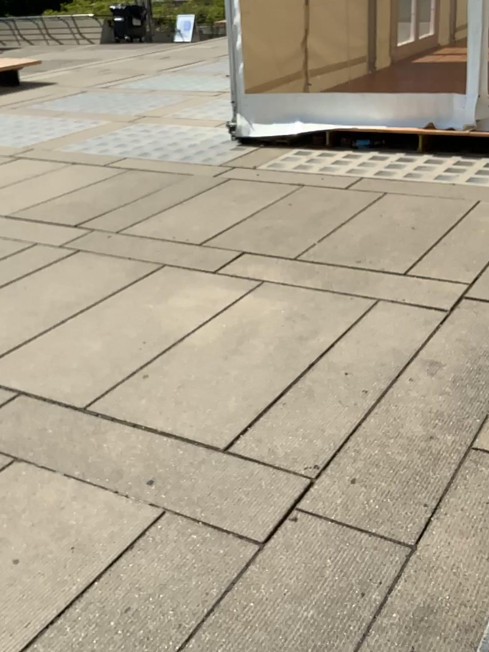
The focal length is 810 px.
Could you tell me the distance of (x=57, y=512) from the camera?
296 centimetres

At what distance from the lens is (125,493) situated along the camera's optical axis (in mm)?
3043

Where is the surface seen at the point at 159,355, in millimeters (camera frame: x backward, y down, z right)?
(-4042, 143, -426)

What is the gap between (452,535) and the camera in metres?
2.73

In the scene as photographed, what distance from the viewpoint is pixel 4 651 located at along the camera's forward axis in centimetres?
237

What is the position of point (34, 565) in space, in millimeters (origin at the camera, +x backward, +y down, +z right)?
(-2704, 783, -688)

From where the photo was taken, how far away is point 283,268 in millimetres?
4977

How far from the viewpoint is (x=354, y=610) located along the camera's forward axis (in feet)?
8.06

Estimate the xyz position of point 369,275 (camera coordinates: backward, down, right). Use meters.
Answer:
(-4.81, -0.30, 0.74)

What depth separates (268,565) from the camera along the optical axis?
8.72 feet

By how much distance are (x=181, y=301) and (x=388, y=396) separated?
148cm

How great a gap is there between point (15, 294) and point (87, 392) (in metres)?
1.41

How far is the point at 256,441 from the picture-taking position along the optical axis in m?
3.30

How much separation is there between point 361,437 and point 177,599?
1.09 m

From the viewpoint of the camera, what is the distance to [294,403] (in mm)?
3552
